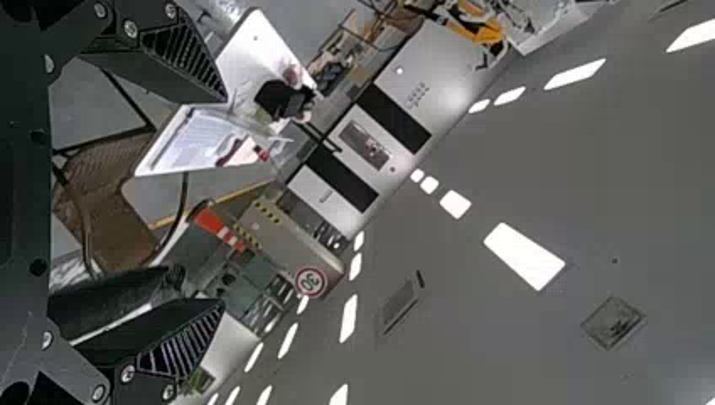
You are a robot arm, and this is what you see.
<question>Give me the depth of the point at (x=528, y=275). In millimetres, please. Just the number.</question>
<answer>2716</answer>
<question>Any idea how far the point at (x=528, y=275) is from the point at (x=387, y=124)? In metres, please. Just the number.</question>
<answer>7.366</answer>
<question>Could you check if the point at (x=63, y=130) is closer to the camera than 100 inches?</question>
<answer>Yes</answer>
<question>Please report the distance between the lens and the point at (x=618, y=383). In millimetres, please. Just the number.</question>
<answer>1636</answer>
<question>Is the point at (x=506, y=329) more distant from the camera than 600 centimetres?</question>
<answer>No</answer>
